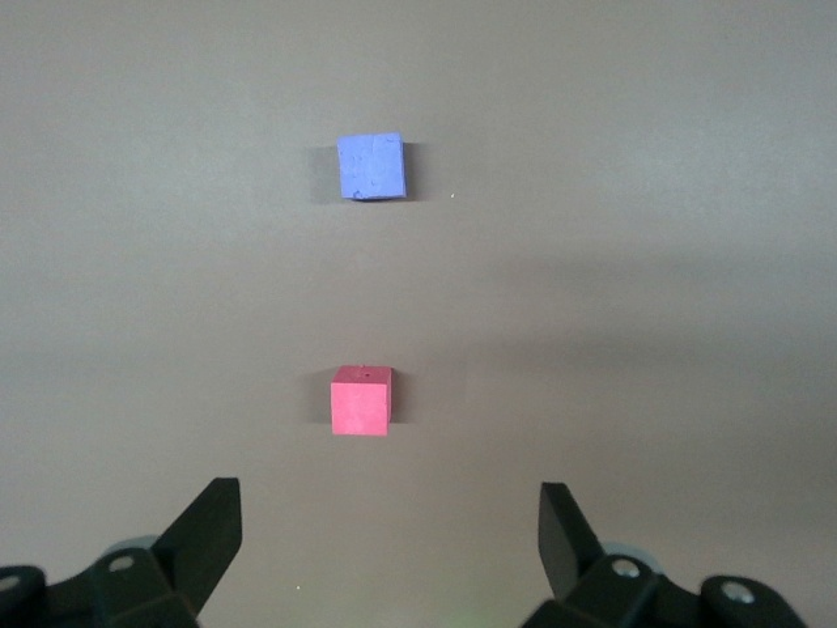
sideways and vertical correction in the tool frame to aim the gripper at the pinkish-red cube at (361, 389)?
The alignment correction needed for the pinkish-red cube at (361, 389) in gripper coordinates is 55 millimeters left and 44 millimeters down.
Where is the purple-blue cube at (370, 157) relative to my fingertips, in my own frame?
41 millimeters left, 190 millimeters up and 345 millimeters forward from the fingertips.
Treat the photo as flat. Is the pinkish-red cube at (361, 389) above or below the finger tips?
The pinkish-red cube at (361, 389) appears above the finger tips in the photo.
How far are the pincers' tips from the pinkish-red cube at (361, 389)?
That's about 379 millimeters.
